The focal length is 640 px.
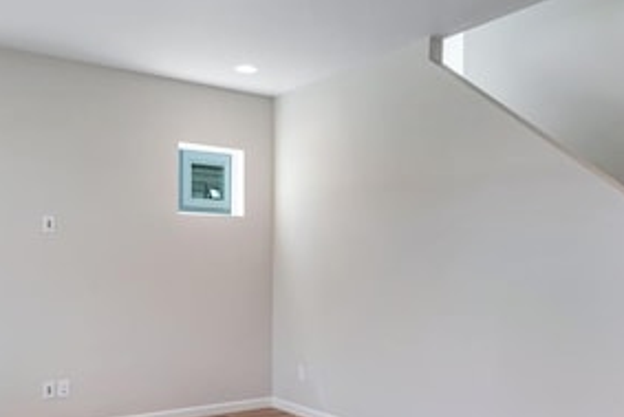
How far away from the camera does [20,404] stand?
435 cm

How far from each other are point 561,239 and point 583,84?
1717 mm

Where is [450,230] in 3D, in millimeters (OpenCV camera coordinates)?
(866, 145, 3937)

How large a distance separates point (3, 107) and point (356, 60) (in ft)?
7.98

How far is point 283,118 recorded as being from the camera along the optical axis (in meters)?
5.56

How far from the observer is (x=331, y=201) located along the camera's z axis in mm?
4945

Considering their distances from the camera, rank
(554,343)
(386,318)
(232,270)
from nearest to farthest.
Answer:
(554,343), (386,318), (232,270)

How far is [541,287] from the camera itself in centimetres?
338

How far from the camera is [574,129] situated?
456 cm

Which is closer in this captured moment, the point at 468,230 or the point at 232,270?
the point at 468,230

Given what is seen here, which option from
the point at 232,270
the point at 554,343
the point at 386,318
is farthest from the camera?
the point at 232,270

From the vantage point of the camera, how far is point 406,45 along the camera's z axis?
4.29 meters

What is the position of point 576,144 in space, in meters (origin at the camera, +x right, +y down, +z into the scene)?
(1.89, -0.44, 4.53)

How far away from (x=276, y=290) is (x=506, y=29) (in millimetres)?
2843

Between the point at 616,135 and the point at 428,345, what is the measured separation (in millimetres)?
1878

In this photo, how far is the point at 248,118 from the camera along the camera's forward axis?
18.2 ft

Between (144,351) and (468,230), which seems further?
(144,351)

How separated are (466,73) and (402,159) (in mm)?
1704

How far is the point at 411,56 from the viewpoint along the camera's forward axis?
4.30 meters

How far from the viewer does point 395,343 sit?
4.26m

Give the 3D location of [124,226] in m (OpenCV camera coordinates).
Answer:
(-1.40, 0.15, 4.85)

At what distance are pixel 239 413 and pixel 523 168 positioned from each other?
307 centimetres

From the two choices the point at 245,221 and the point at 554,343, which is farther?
the point at 245,221
